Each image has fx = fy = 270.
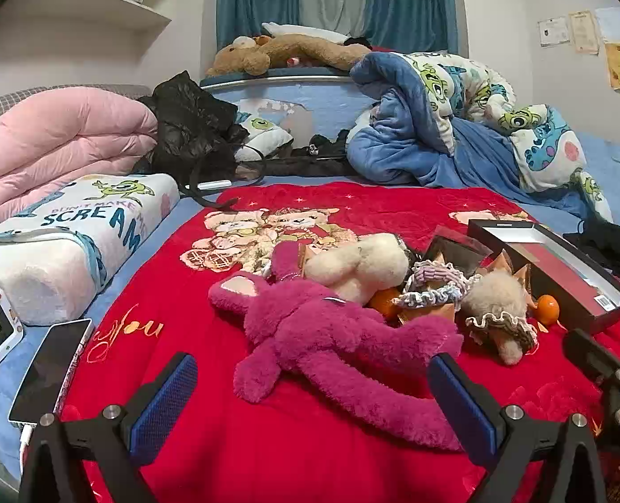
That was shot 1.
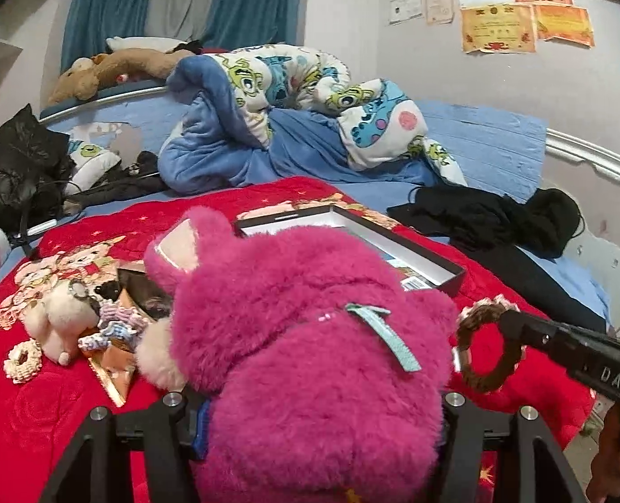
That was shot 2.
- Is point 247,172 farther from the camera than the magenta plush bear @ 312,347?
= Yep
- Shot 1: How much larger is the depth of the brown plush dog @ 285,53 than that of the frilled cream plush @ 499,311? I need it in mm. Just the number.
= 939
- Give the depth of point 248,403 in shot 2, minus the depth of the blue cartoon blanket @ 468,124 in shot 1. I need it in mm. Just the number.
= -848
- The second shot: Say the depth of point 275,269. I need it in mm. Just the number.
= 80
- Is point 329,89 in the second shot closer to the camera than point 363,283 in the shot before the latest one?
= Nope
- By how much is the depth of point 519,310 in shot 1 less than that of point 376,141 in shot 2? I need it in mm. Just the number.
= 759
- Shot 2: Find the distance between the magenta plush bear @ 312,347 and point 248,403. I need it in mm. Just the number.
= 22
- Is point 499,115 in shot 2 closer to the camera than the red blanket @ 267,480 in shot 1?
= Nope
